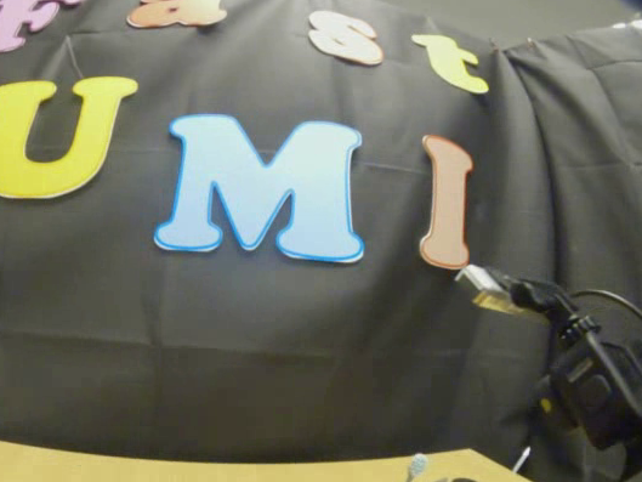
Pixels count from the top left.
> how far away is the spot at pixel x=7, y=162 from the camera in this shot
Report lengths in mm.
618 mm
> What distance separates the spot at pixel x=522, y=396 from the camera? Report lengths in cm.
94.6 cm
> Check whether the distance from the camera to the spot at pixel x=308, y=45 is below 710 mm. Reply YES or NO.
NO
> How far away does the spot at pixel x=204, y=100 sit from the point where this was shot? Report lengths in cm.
79.4 cm
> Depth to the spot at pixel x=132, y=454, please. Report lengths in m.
0.569 m
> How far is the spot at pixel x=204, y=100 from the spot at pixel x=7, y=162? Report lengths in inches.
17.8 in
